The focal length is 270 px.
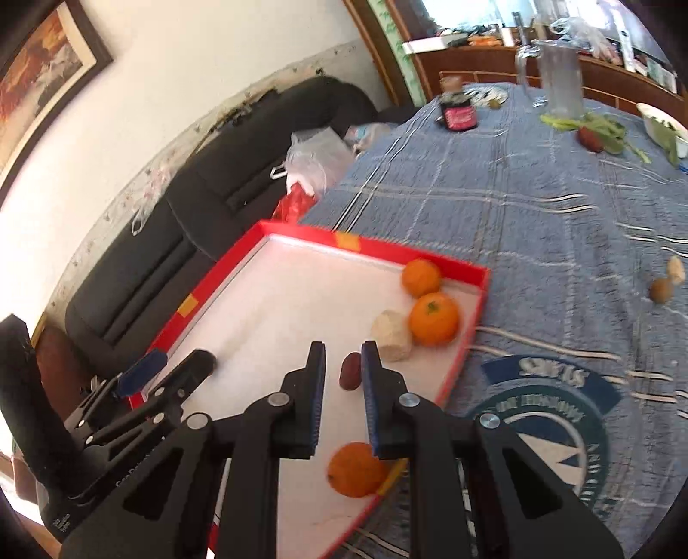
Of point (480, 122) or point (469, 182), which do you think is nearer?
point (469, 182)

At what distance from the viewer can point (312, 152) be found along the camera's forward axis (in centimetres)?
68.0

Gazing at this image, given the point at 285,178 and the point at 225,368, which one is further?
the point at 285,178

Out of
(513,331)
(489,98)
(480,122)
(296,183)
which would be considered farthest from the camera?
(296,183)

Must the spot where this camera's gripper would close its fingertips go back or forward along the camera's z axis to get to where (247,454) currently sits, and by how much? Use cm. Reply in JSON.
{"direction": "back", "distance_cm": 7.5}

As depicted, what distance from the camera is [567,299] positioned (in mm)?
138

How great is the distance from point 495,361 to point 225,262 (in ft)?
0.92

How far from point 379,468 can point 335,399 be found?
2.52 inches

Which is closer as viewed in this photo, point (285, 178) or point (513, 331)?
point (513, 331)

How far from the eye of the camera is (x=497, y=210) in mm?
216

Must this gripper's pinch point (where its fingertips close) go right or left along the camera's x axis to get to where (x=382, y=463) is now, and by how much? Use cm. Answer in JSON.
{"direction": "right", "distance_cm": 2.0}

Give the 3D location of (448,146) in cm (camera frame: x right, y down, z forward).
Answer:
(15.2, -19.4, 31.5)

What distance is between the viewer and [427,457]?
0.165ft

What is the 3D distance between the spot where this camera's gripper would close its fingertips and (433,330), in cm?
5.8

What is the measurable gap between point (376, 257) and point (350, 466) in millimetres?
164

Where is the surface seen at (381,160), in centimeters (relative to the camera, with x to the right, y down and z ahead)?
(5.8, -17.6, 34.6)

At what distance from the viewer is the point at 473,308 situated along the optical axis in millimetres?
168

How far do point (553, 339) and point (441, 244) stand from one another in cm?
12.7

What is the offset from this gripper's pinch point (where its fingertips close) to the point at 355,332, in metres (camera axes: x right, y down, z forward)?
(0.010, -0.001, 0.064)

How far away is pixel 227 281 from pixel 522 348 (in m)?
0.30

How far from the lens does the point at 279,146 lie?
0.96m

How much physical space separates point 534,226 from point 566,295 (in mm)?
75

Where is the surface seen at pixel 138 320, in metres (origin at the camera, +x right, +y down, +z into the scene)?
(-0.835, 0.153, 0.849)

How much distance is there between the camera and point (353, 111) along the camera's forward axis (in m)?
1.05

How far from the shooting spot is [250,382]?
0.642 feet

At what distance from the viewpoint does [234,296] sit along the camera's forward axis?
272mm

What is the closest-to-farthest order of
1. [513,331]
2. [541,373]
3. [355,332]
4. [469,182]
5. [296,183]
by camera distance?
1. [541,373]
2. [513,331]
3. [355,332]
4. [469,182]
5. [296,183]
